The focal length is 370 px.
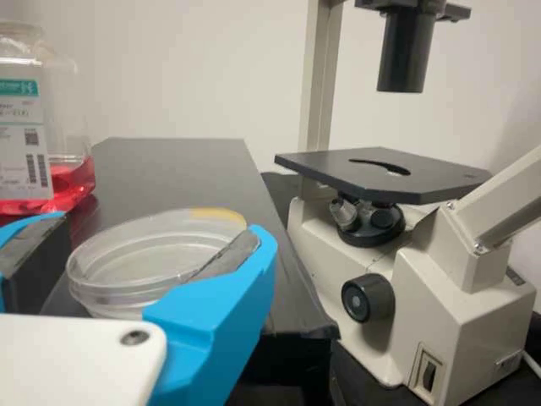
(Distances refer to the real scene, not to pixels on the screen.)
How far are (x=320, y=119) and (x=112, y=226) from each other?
1.037ft

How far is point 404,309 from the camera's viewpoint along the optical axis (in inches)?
13.27

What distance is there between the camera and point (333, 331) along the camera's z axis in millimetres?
172

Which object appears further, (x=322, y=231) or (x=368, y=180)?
(x=322, y=231)

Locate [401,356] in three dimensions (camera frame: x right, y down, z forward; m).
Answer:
(0.121, 0.144, 0.346)

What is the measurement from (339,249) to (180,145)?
13.37 inches

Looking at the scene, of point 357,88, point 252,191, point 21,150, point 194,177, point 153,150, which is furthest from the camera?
point 357,88

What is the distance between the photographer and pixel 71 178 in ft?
1.005

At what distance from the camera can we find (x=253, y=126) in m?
1.096

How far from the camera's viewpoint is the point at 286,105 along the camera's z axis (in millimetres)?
1092

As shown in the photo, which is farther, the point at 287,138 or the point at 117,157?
the point at 287,138

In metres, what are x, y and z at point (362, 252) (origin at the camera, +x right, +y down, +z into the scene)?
(0.098, 0.054, 0.395)

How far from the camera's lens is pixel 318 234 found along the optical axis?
1.458 feet

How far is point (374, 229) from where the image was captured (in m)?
0.396

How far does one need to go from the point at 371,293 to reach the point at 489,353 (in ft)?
0.364

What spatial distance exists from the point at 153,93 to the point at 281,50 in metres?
0.375

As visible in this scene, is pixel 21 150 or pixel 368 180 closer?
pixel 21 150

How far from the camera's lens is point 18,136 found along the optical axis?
0.278 meters

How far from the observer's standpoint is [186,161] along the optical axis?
0.505 m

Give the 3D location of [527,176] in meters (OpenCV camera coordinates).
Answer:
(0.184, -0.019, 0.269)

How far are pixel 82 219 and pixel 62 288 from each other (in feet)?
0.362

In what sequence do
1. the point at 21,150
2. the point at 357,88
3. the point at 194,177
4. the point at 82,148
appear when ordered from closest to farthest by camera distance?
the point at 21,150 < the point at 82,148 < the point at 194,177 < the point at 357,88

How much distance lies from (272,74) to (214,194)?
78.0 centimetres
